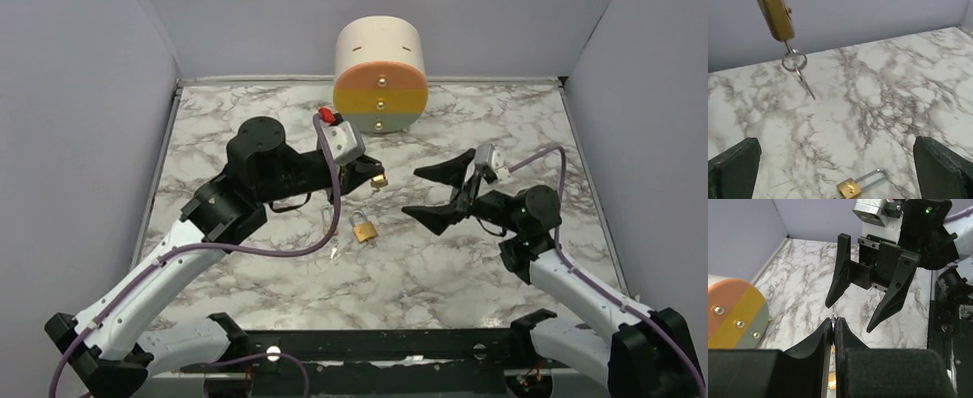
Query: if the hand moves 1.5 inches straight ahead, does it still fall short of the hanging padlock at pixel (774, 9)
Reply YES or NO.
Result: YES.
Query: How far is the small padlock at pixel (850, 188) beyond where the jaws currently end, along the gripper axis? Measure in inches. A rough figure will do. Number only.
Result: 4
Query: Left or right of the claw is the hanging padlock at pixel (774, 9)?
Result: left
